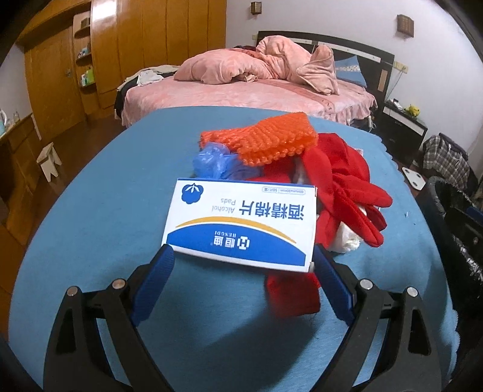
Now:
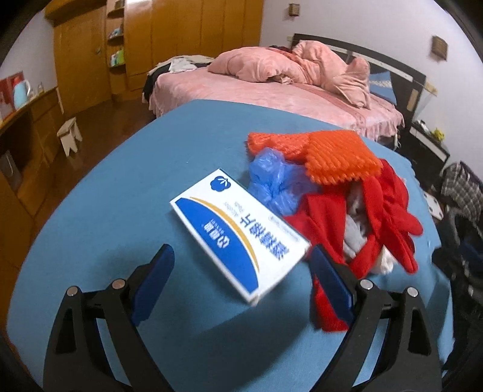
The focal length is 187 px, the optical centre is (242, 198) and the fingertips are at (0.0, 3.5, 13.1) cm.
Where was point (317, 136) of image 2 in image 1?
[261, 123]
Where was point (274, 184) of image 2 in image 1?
[215, 174]
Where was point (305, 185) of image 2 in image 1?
[247, 171]
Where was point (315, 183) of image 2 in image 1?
[251, 166]
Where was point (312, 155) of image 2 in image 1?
[247, 139]
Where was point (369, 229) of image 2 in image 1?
[320, 204]
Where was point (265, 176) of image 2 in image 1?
[205, 168]
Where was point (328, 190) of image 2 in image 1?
[271, 173]
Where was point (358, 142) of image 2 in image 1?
[300, 120]
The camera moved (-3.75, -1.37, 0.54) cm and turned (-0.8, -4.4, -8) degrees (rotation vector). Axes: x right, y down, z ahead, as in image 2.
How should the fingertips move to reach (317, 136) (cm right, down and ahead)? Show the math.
Same point in image 1: (261, 123)
Lens distortion: too large to triangulate
Depth ≈ 20.3 cm
Right of the camera ≈ 9.0 cm
Down from the camera ≈ -7.5 cm
Offset = (right, down, depth) - fingertips = (9.0, -7.5, 20.3) - (0.0, 3.5, 13.1) = (9.0, -11.0, 7.2) cm
Between the fingers? no
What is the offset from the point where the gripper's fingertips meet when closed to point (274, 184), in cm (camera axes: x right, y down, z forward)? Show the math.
Same point in image 1: (215, 174)
Lens distortion: small
Without the rotation = (215, 174) rotated by (0.8, 4.4, 8) degrees = (233, 169)
Parallax in x = 233 - 274 = -41 px
Pixels from centre = 233 - 242 = -9 px
Depth = (focal length × move right - pixels from centre × move ahead) / parallax = (187 × (-3.75) - (-9) × 0.54) / (-41) = (-701.25 - (-4.86)) / (-41) = -696.39 / (-41) = 17.0 cm
Right of the camera = (x - centre x) × depth / focal length = (274 - 242) × 17.0 / 187 = 2.9 cm
Down from the camera = (y - centre y) × depth / focal length = (184 - 198) × 17.0 / 187 = -1.3 cm
Offset = (right, down, depth) - fingertips = (2.9, -1.3, 17.0) - (0.0, 3.5, 13.1) = (2.9, -4.8, 3.9) cm
Between the fingers? no
